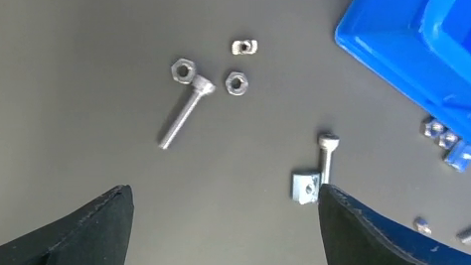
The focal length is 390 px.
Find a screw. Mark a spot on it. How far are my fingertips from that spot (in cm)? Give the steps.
Where the fingertips would meet: at (224, 194), depth ≈ 14.9 cm
Screw: at (202, 86), depth ≈ 22.5 cm
Ahead = object depth − fingertip depth = 22.5 − 14.9 = 7.6 cm
Right of the fingertips ≈ -1.2 cm
Down from the fingertips ≈ -5.3 cm
Distance = √(ahead² + right² + down²) = √(7.6² + (-1.2)² + (-5.3)²) = 9.3 cm
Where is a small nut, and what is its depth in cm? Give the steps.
Location: (184, 69)
Edge pixels: (171, 71), (196, 71)
Size in the image = 196 − 171 = 25 px
Real size ≈ 1.4 cm
Distance from the camera = focal length × real size / size in the image = 390 × 1.4 / 25 = 21.8 cm
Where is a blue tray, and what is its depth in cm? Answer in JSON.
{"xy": [438, 19], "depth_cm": 16.3}
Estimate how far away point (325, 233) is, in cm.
13.9
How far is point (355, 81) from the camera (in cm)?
25.4
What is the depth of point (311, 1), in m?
0.235
